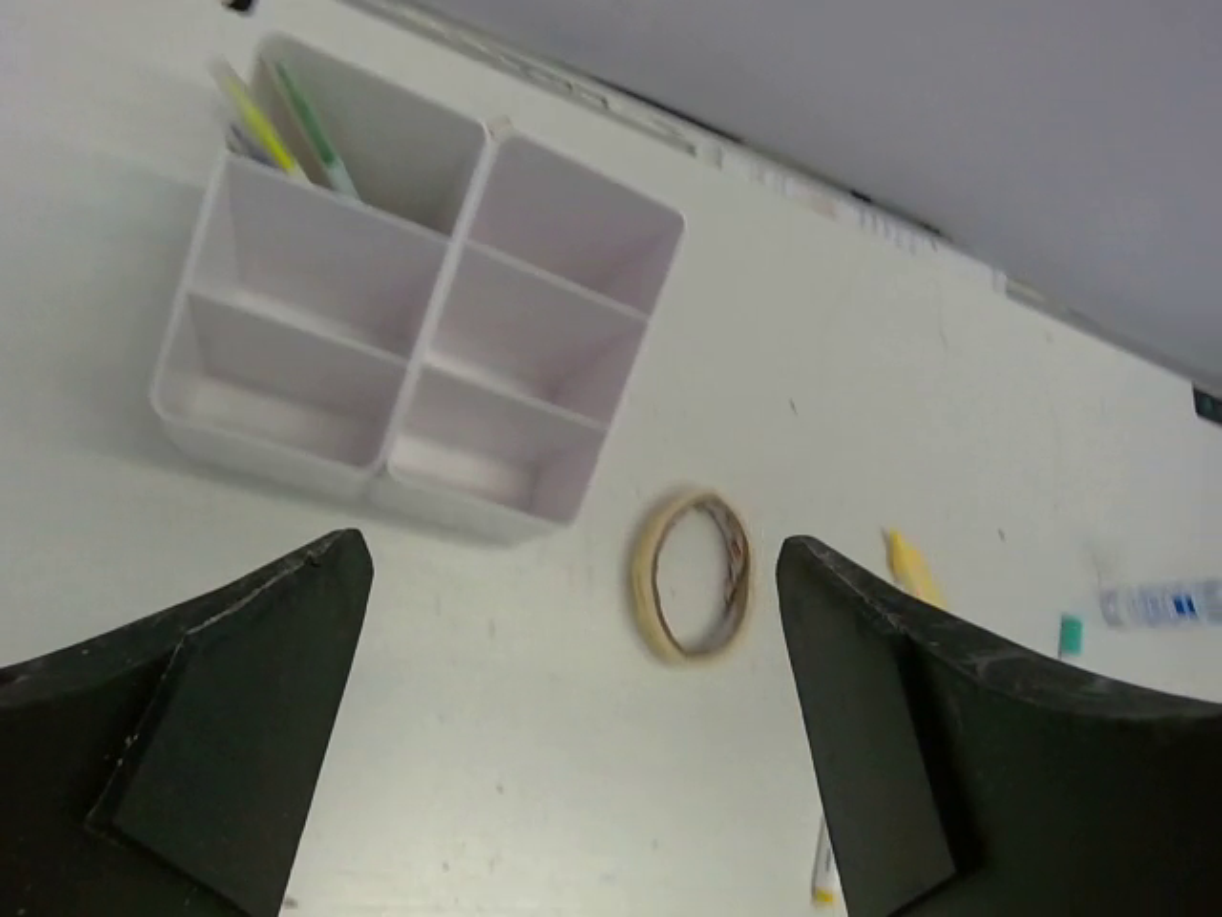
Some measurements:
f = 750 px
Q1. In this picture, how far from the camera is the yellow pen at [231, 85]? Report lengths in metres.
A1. 0.285 metres.

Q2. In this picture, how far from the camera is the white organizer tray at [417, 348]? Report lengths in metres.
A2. 0.322 metres.

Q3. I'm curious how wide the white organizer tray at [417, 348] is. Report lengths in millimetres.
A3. 193 millimetres.

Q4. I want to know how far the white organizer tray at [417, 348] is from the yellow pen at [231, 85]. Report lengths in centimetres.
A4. 12.1 centimetres.

